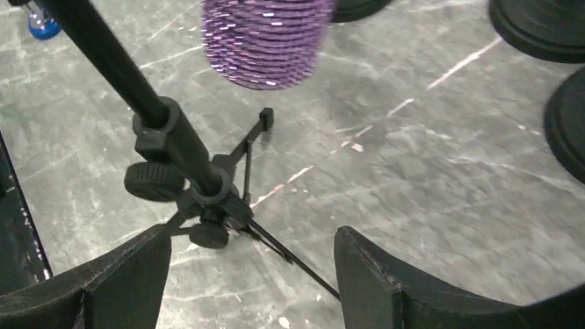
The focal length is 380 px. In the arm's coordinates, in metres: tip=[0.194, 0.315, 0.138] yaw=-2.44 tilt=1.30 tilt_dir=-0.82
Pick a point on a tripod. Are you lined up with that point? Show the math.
Tripod: at (169, 145)
Going straight down, the gripper lands at: (291, 289)
Offset right in the image ≈ -0.025 m
Offset up in the image ≈ 0.026 m
Image right, in the arm's axes = (cos(yaw), sin(yaw)) = (cos(-2.44), sin(-2.44)) = (-0.764, -0.645)
Image up, in the arm's axes = (-sin(yaw), cos(yaw)) = (0.645, -0.764)
Move = offset right × image right + offset up × image up = -0.025 × (-0.764, -0.645) + 0.026 × (0.645, -0.764) = (0.036, -0.004) m
Goal = tip + move = (0.194, 0.315) + (0.036, -0.004) = (0.230, 0.311) m
Length of the move = √(0.036² + (-0.004)²) = 0.036 m
Lined up (within 0.02 m)? 0.036 ≥ 0.02, so no
